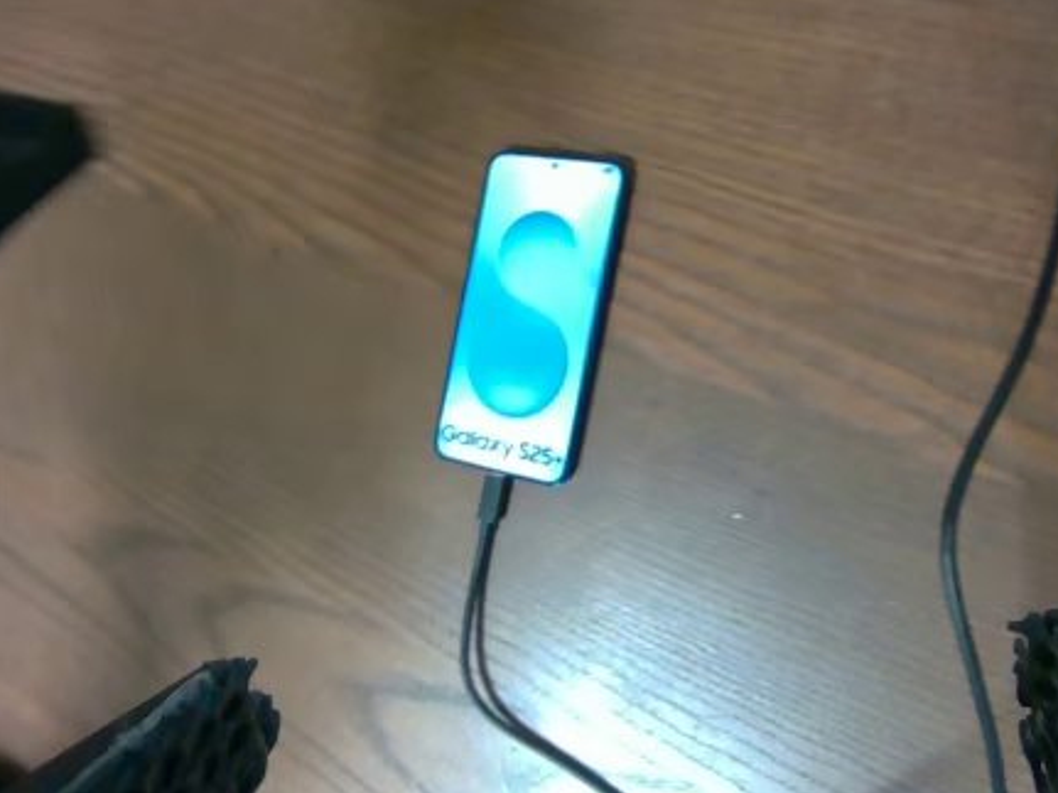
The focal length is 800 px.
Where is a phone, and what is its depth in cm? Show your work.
Pixel: (556, 192)
Edges: (501, 471), (564, 154)
Size in pixels = √((564 - 501)² + (471 - 154)²) = 323 px
Actual size ≈ 15.7 cm
Distance = focal length · actual size / size in pixels = 800 · 15.7 / 323 = 38.9 cm
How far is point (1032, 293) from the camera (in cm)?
32.7
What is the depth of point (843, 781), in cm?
34.4
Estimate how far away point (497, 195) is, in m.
0.397
